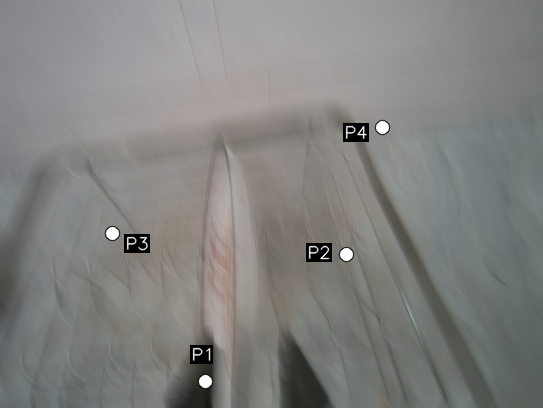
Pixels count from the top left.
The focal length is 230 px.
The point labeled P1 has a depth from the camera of 65mm.
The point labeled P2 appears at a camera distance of 272mm.
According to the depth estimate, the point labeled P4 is 380mm from the camera.
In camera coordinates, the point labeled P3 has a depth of 293mm.
